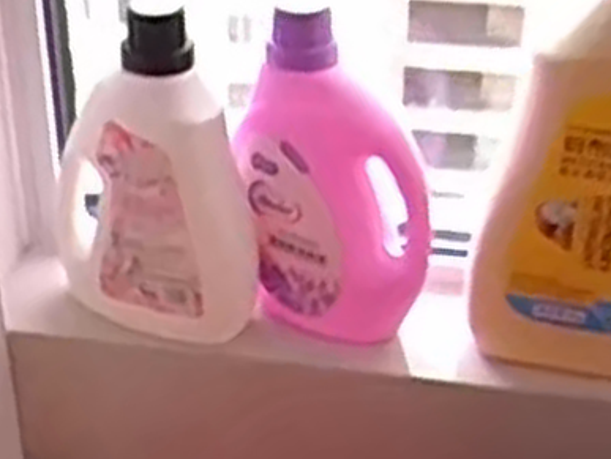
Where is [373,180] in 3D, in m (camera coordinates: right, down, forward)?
(0.057, -0.041, 1.067)

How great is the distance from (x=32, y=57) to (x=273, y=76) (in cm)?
24.8

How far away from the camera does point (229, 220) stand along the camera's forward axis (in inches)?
42.69

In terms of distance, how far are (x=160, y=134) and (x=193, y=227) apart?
0.086 metres

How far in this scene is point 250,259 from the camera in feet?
3.632

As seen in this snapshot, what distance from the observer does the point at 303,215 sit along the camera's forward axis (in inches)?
42.17

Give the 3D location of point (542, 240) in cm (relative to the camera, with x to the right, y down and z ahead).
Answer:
(18.9, 0.9, 102.5)

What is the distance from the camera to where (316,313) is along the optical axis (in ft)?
3.647

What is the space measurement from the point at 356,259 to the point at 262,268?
0.297ft

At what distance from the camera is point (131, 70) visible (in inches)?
39.57

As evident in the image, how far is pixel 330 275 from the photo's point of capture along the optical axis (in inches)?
42.73

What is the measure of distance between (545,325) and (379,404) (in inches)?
7.45

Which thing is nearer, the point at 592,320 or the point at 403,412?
the point at 592,320

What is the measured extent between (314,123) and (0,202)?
35.2 centimetres

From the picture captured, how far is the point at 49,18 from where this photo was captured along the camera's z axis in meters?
1.125

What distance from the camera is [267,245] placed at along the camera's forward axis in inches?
43.55

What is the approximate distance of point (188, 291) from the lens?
3.517 feet

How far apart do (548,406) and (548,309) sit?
9.8 centimetres

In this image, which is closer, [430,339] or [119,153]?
[119,153]

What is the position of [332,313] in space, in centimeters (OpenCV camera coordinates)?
(2.3, 7.4, 110.8)
